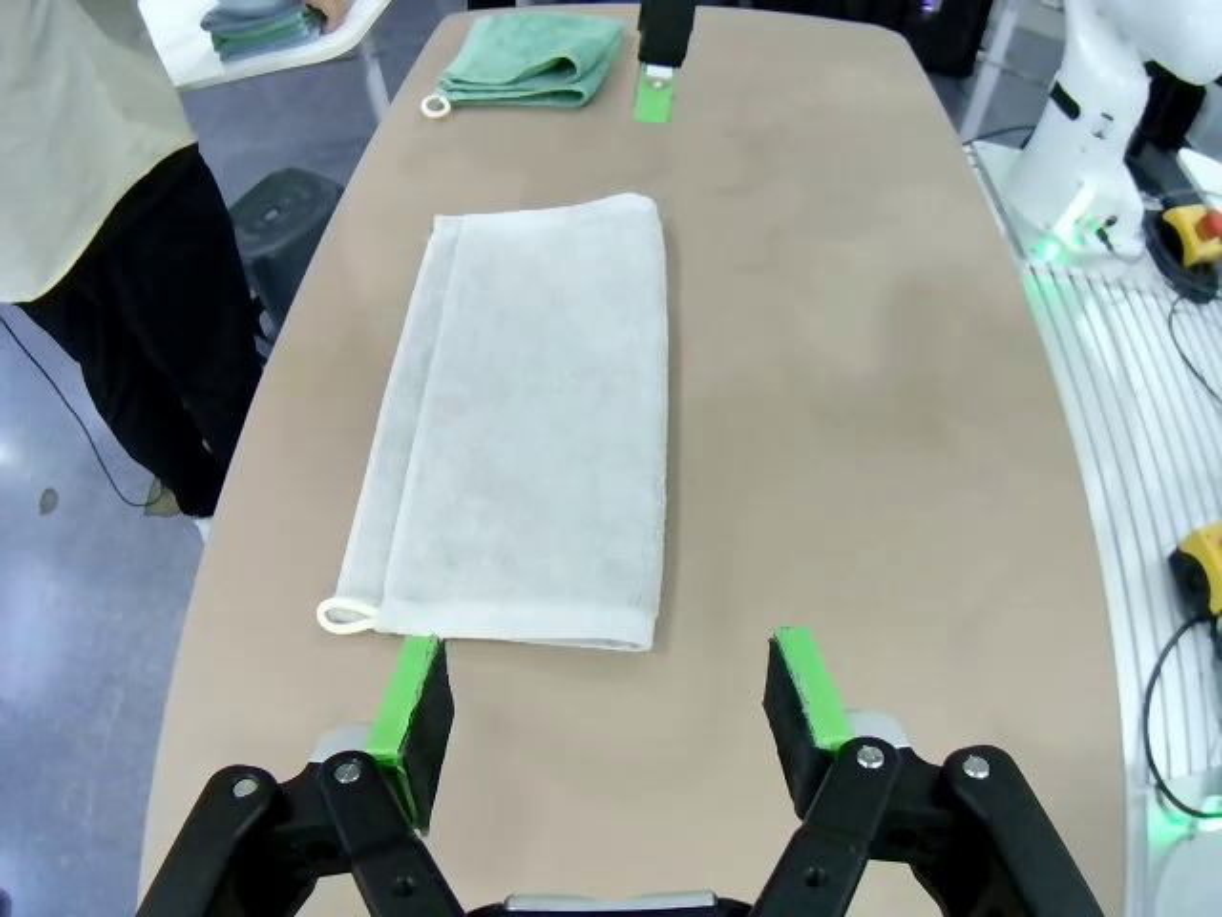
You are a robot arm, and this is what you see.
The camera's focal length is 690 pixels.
Check whether the width of the cloth @ (510, 511) is under 400 millimeters.
Yes.
Which of these two is further from the camera: the cloth @ (510, 511), the mint green towel @ (520, 58)? Answer in a sentence.
That would be the mint green towel.
